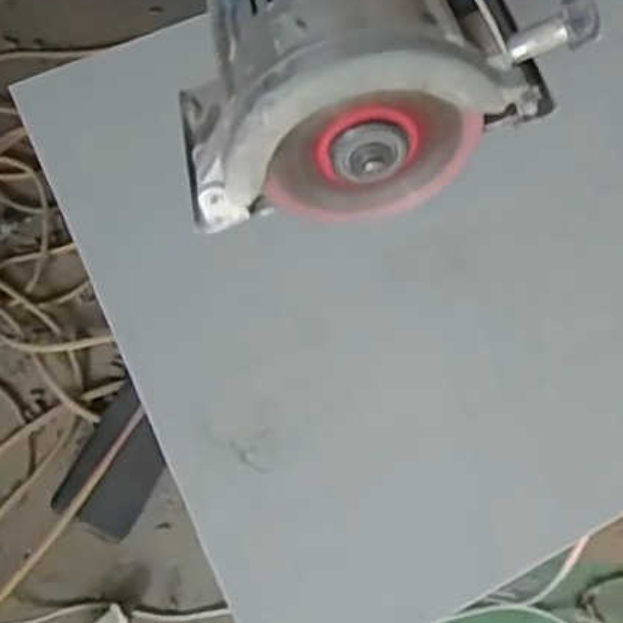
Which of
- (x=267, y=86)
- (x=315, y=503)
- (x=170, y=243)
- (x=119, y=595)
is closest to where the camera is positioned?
(x=267, y=86)

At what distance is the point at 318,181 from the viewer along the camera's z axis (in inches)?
15.16

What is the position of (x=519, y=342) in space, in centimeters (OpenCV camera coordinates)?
(11.3, 1.6, 48.3)

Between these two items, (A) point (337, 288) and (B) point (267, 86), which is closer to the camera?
(B) point (267, 86)

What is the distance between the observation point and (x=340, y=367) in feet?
1.57

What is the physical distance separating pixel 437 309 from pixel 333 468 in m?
0.10

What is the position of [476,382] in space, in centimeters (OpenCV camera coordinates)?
(8.8, 3.7, 47.5)

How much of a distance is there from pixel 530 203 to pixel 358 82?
21.4 centimetres

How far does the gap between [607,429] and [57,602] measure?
0.54 metres

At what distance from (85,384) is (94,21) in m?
0.49

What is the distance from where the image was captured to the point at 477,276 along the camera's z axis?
49.7 cm

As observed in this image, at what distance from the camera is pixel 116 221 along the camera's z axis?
50.7 centimetres

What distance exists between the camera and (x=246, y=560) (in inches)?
17.24

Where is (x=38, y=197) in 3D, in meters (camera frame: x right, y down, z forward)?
(-0.304, -0.128, 0.983)

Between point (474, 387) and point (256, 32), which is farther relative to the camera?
point (474, 387)

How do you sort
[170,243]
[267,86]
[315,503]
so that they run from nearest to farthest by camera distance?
[267,86] < [315,503] < [170,243]

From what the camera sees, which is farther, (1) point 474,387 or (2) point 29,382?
(2) point 29,382

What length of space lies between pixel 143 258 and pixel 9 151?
1.915 feet

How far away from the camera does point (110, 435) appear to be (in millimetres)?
834

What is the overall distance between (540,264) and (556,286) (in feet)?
0.05

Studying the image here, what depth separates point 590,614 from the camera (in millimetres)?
794

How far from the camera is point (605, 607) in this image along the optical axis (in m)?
0.80

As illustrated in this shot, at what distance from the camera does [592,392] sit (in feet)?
1.56
